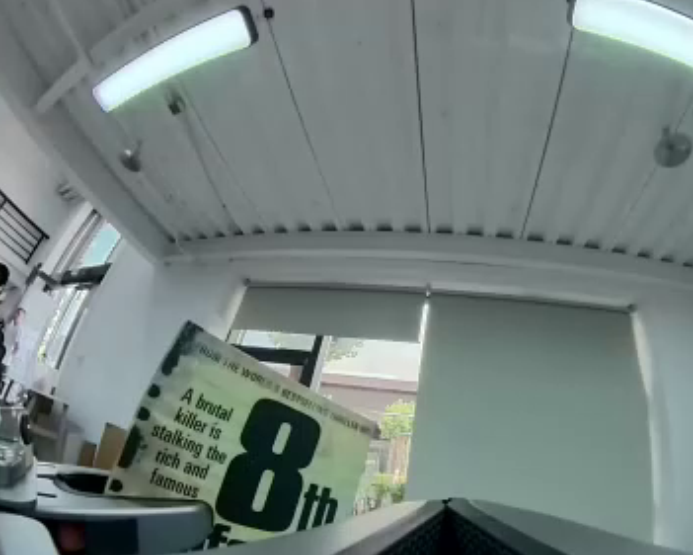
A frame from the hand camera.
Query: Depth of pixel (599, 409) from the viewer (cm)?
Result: 139.6 centimeters
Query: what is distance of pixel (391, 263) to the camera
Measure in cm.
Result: 245.6 centimeters
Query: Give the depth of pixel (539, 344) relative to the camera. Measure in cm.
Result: 183.5 centimeters
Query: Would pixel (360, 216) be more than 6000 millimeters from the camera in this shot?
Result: nope
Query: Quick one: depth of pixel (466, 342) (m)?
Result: 2.025 meters
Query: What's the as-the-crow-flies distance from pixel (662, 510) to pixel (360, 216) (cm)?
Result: 312.1 centimeters
